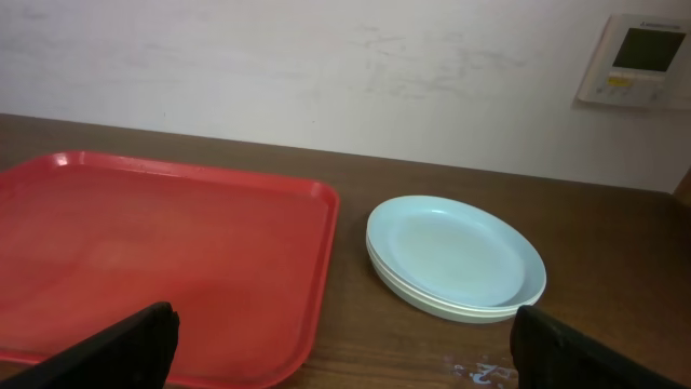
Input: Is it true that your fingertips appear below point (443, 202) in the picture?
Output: Yes.
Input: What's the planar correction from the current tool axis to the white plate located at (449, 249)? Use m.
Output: In the tool frame, pointing the fingers straight at the white plate located at (449, 249) calls for a shift of 0.123 m to the right and 0.156 m down.
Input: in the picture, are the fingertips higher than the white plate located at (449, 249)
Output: No.
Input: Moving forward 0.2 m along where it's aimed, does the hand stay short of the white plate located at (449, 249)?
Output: Yes
